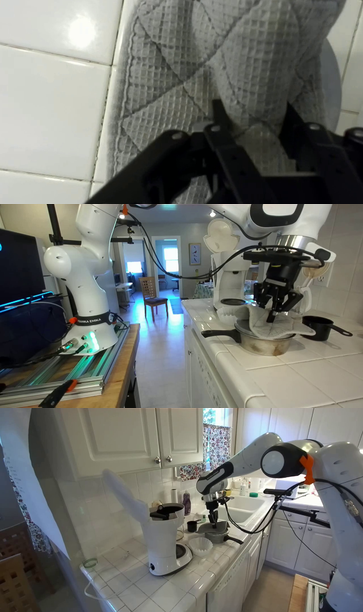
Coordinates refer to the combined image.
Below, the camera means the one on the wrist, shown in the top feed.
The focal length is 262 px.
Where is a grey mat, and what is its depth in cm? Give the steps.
Pixel: (191, 68)
Opposite edges: (117, 73), (322, 74)
Size in the image = √((322 − 117)² + (74 − 73)²) = 205 px
Actual size ≈ 12.2 cm
Depth = focal length × actual size ÷ size in the image = 262 × 12.2 ÷ 205 = 15.6 cm
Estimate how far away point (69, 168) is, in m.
0.244
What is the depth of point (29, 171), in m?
0.240
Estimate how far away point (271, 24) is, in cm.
11.5
